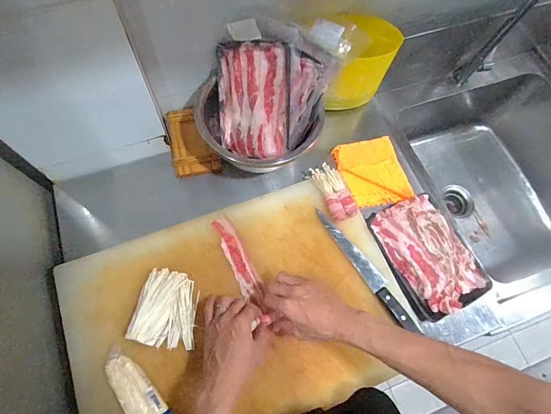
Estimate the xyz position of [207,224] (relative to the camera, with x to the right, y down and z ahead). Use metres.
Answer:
(-0.135, 0.035, 0.634)

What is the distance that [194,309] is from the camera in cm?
57.2

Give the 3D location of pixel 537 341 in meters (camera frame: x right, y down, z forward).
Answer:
(1.040, 0.537, 1.364)

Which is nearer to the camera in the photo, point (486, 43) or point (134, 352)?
point (134, 352)

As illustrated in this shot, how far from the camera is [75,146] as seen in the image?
1.965ft

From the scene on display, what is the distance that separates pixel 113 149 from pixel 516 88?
117.7cm

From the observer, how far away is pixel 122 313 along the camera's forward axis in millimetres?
567

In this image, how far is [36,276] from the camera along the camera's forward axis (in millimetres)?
552

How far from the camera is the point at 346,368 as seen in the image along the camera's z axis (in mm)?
572

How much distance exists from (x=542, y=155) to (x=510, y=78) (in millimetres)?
258

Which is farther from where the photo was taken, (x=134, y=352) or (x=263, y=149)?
(x=263, y=149)

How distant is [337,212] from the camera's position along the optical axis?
65.3 centimetres

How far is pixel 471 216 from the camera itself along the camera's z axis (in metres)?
1.082

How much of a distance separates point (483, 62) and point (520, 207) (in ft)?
1.583

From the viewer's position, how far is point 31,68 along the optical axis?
0.460m

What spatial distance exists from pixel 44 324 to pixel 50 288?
0.072 metres

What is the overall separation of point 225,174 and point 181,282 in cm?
25.4

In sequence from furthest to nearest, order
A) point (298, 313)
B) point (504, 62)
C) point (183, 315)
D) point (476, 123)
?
point (476, 123), point (504, 62), point (183, 315), point (298, 313)

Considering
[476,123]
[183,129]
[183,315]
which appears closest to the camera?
[183,315]

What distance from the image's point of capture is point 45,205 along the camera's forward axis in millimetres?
636

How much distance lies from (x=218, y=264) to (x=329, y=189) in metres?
0.265

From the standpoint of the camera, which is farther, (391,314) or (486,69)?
(486,69)

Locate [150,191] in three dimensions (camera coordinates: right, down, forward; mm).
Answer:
(-279, -35, 705)
